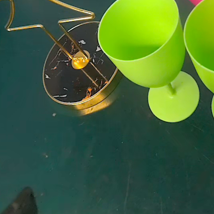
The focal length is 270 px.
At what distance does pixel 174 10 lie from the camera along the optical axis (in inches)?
9.80

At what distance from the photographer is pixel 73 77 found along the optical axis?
1.507ft

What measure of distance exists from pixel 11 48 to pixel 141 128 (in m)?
0.357

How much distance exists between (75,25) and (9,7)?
0.240 meters

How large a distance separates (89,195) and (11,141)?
0.593ft

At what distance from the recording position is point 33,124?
1.587 feet

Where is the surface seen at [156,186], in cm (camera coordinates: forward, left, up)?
(36.0, -6.4, -8.9)

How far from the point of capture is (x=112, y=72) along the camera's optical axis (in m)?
0.428

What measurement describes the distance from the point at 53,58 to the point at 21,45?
5.12 inches

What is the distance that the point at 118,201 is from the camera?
37.6cm

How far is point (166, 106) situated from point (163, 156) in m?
0.063

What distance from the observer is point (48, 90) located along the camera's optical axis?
1.550 ft

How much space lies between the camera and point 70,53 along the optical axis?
477mm

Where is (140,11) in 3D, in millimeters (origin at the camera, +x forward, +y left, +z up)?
(284, -39, 101)

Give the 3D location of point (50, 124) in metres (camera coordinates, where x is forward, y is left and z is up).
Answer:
(0.468, 0.091, -0.022)

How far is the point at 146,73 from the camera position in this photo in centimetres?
25.9

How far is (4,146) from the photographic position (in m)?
0.495

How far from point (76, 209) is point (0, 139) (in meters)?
0.197
